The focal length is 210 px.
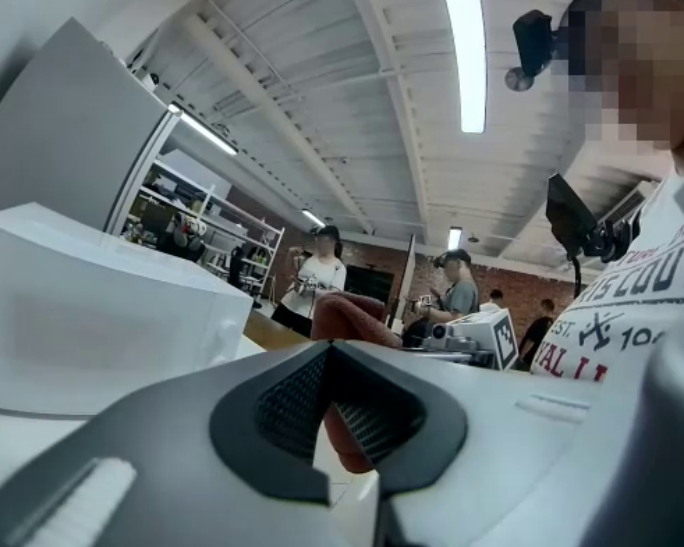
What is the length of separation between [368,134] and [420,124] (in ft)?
2.131

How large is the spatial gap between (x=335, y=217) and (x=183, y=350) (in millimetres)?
4511

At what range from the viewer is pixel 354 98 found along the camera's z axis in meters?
1.701

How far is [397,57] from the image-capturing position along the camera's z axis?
108.1cm

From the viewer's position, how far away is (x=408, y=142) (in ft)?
6.269

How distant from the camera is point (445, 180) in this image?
265.3cm

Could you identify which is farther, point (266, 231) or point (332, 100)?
point (266, 231)

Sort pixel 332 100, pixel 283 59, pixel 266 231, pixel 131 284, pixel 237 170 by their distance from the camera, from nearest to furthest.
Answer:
pixel 131 284 < pixel 283 59 < pixel 332 100 < pixel 237 170 < pixel 266 231

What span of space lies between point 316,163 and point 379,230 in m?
2.262

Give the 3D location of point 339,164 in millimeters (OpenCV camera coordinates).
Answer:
(-27, -1712, 3035)

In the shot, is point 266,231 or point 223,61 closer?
point 223,61

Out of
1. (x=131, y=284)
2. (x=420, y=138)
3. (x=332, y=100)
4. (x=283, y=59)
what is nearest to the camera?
(x=131, y=284)

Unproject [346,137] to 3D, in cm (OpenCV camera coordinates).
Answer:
(7.6, -174.2, 234.7)

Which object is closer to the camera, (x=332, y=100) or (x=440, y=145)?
(x=332, y=100)

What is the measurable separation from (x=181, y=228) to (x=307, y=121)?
1959mm

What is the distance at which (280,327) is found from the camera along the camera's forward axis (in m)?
1.287

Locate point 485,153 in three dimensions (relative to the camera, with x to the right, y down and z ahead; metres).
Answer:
(1.664, -1.295, 1.908)

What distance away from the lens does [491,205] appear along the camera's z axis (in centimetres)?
283.8

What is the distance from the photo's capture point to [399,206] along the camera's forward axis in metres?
3.863

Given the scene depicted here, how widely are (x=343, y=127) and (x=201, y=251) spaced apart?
218.6cm

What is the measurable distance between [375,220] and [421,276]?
162.5 centimetres

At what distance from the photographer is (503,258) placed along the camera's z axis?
4.006 metres

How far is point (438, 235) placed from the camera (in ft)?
15.218
